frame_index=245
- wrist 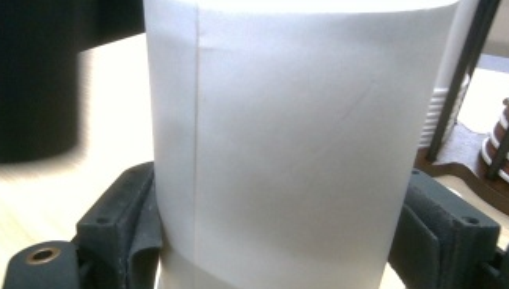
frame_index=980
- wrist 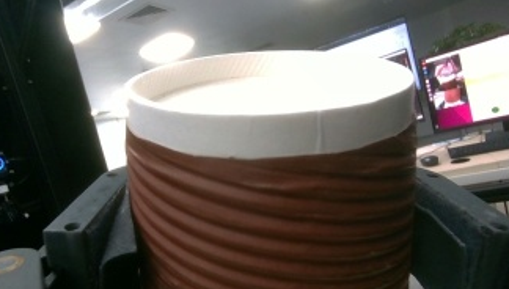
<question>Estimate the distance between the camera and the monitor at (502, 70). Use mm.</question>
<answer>Roughly 1465 mm</answer>
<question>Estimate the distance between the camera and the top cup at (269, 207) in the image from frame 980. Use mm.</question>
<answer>Roughly 59 mm</answer>
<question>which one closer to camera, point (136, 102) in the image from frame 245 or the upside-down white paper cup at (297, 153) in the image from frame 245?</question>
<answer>The upside-down white paper cup at (297, 153) in the image from frame 245</answer>
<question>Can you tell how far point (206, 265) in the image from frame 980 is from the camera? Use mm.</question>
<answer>Roughly 63 mm</answer>
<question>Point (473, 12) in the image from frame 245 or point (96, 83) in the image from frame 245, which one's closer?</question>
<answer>Point (473, 12) in the image from frame 245</answer>
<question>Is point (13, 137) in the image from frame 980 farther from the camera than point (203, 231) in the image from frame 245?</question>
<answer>Yes</answer>
